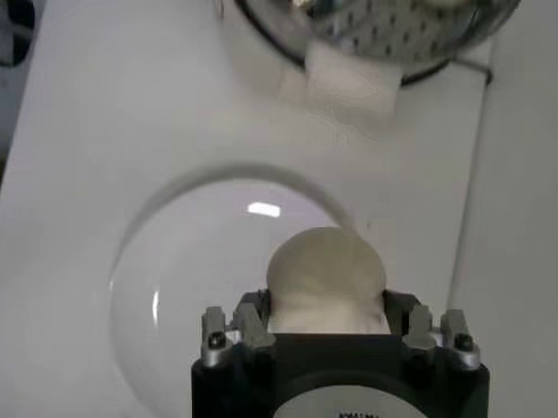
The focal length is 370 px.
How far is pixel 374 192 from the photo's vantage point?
52.3 cm

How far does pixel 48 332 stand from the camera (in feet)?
1.479

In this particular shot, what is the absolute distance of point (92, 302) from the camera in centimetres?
46.0

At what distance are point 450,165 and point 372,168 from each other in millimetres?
130

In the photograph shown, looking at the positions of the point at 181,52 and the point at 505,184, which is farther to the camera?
the point at 505,184

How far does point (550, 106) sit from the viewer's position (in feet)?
1.846

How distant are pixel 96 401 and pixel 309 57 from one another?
1.499 ft

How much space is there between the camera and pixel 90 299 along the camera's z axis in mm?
459

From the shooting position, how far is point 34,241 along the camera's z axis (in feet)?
1.475

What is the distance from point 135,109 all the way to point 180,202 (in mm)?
129

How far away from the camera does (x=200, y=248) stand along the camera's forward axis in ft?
1.552

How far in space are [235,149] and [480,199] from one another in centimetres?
37.1

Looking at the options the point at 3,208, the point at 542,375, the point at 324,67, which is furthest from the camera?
the point at 542,375

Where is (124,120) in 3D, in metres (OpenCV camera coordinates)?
(-0.186, -0.107, 0.467)

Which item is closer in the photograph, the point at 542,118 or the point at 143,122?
the point at 143,122

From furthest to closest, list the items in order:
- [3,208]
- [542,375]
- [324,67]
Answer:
[542,375]
[3,208]
[324,67]

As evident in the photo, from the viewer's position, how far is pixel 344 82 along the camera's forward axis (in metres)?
0.310

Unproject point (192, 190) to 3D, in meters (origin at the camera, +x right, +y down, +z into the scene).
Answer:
(-0.103, -0.023, 0.458)

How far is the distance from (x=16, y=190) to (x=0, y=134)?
2.005 ft

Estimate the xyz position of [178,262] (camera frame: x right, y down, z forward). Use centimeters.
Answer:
(-12.1, 6.6, 46.8)

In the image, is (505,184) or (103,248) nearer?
(103,248)

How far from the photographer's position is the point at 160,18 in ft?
1.561

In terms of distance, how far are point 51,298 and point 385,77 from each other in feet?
1.438
